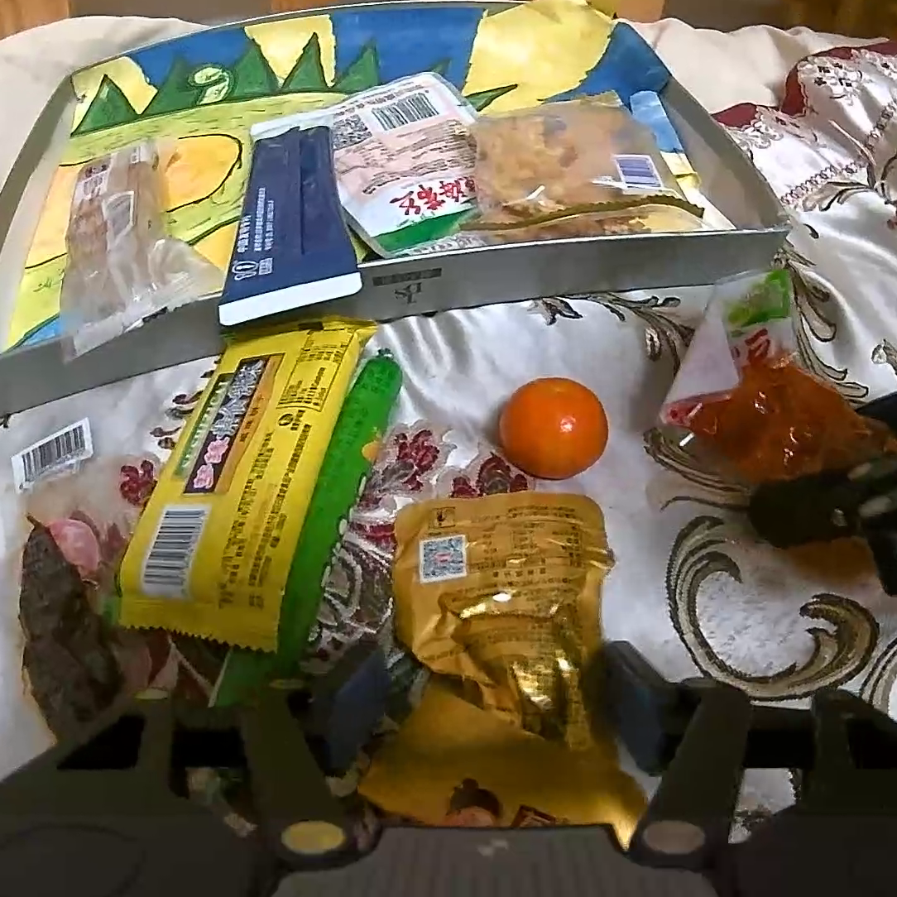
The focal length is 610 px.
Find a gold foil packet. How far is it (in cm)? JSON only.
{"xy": [496, 580], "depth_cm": 16.1}
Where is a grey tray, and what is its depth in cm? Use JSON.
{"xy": [18, 378], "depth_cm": 17.7}
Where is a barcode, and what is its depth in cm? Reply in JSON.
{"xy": [165, 573], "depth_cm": 14.4}
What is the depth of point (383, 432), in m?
0.193
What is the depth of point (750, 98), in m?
0.320
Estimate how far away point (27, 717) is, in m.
0.125
